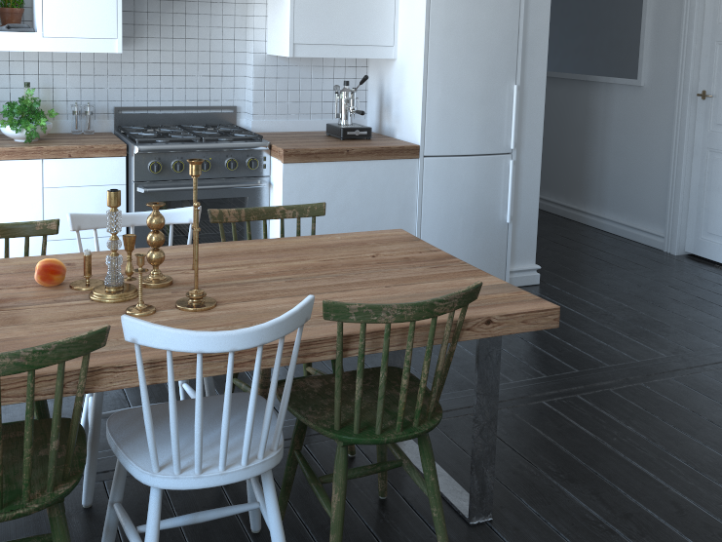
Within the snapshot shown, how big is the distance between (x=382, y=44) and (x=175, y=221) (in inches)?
82.0

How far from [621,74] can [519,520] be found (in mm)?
4391

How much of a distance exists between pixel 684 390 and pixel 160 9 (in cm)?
330

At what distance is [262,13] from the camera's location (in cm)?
475

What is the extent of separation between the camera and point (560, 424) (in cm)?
344

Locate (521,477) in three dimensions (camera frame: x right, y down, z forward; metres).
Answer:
(0.55, 0.69, 3.05)

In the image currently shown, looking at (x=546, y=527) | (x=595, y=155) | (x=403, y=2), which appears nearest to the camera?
(x=546, y=527)

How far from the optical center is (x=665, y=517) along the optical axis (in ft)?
9.32

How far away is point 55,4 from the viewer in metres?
4.08

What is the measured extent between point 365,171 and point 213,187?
0.80 m

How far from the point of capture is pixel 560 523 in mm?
2786

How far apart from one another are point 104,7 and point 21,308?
7.65 ft

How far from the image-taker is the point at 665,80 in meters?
5.92

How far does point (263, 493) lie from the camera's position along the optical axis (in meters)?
2.49

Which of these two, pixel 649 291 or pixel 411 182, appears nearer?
pixel 411 182

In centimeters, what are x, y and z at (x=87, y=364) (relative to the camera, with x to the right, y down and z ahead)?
(-60, 20, 193)

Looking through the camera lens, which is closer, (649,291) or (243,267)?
(243,267)

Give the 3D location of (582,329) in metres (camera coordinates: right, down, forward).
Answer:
(1.13, 0.30, 4.49)

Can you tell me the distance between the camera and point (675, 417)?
353 centimetres

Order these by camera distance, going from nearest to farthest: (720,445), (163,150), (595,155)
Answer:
(720,445) < (163,150) < (595,155)

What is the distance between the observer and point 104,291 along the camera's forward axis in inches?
96.8

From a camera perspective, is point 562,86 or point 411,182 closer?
point 411,182

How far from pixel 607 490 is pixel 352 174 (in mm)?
2119
